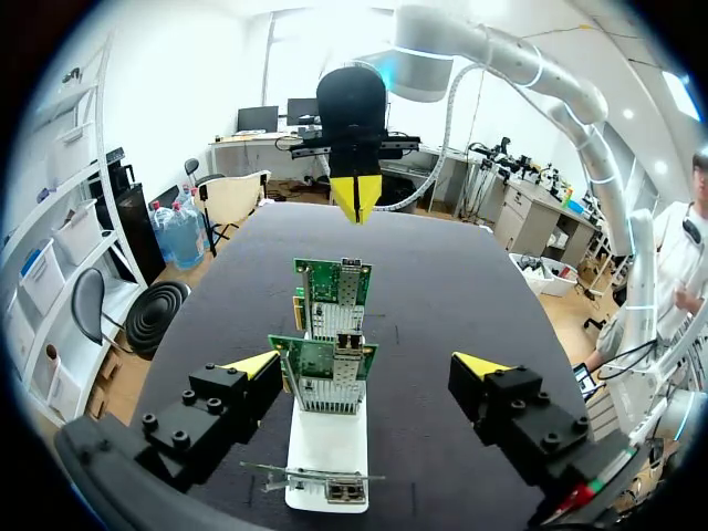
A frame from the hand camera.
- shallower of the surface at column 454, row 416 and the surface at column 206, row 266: The surface at column 454, row 416
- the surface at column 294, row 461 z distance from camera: 0.16 m
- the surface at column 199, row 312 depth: 0.29 m
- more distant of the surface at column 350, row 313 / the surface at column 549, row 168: The surface at column 549, row 168
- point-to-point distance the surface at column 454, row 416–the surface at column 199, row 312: 0.39 m
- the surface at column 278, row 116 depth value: 2.26 m
